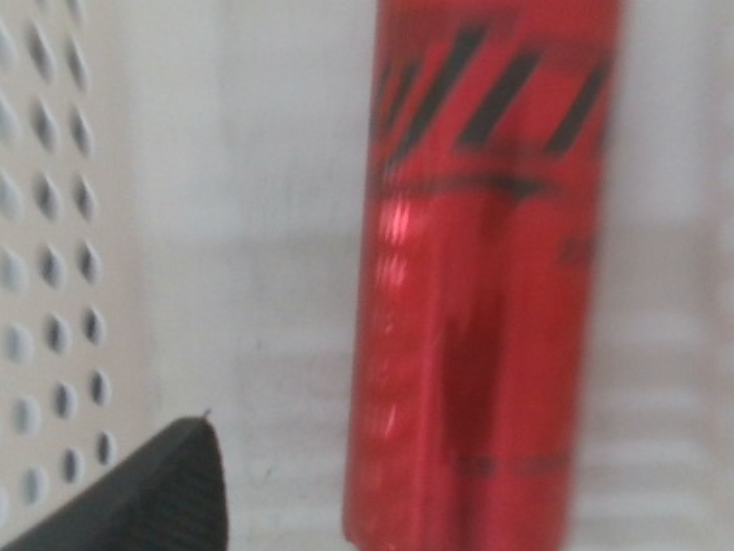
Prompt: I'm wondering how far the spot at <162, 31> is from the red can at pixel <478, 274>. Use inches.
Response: They're about 4.2 inches apart.

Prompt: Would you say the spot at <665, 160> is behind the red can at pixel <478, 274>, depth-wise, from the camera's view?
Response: yes

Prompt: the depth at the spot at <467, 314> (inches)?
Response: About 7.1 inches.

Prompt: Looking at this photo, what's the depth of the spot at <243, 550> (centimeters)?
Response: I'd say 24.1 centimeters.

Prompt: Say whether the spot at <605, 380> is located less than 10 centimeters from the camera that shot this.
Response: no

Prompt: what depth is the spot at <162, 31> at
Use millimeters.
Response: I'd say 228 millimeters.

